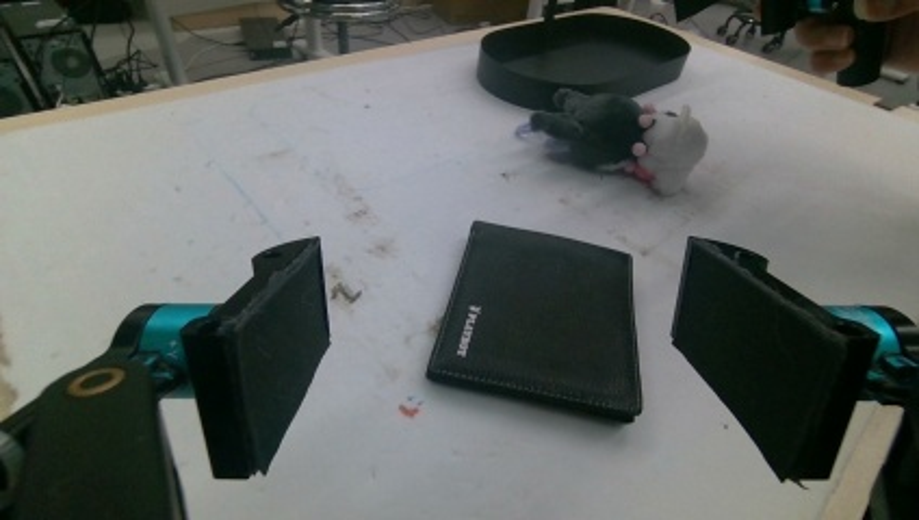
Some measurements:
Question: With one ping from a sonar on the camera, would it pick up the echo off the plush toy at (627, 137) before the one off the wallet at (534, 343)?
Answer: No.

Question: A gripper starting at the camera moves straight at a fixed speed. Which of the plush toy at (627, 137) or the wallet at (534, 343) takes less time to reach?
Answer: The wallet.

